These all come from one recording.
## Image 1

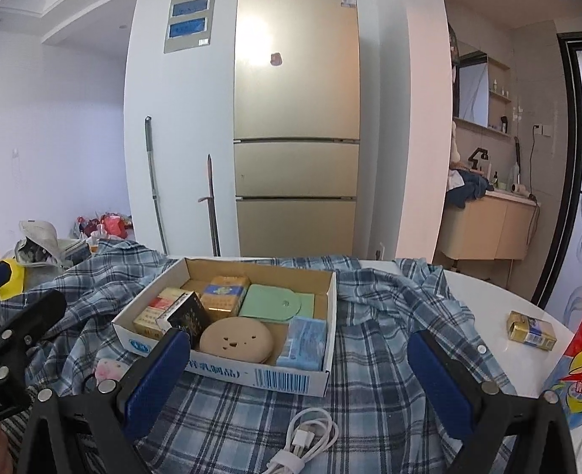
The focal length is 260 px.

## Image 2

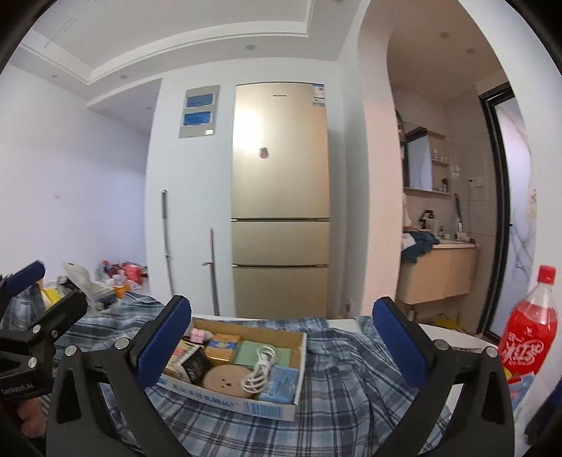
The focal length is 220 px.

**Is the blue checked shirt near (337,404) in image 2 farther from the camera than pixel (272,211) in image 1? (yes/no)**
No.

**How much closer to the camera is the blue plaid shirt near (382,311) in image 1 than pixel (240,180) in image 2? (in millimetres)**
777 millimetres.

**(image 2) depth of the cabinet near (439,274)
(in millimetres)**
About 1202 millimetres.

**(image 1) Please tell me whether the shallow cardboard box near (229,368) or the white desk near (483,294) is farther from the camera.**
The white desk.

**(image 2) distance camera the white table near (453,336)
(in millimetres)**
About 339 millimetres.

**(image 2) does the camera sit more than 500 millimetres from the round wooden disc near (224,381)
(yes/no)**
No.

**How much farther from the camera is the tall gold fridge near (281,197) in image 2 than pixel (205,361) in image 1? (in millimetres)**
897 millimetres.

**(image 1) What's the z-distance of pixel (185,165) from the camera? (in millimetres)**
About 1550 millimetres.

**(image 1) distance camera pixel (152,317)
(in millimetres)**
About 275 millimetres.

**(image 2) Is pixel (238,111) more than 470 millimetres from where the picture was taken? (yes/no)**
Yes.

